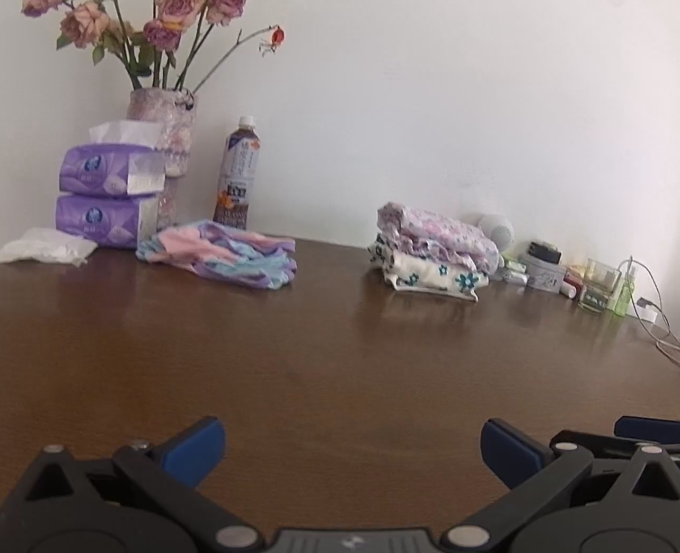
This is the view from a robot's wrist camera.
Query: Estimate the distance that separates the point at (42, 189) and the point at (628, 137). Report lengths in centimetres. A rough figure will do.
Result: 144
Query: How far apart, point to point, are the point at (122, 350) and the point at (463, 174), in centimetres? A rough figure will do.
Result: 74
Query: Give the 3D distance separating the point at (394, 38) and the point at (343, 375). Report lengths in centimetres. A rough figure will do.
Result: 70
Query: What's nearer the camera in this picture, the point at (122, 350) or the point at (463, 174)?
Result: point at (122, 350)
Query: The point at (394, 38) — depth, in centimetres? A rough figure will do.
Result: 69
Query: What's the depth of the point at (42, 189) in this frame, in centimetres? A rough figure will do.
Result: 65
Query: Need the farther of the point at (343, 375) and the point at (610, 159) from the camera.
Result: point at (610, 159)
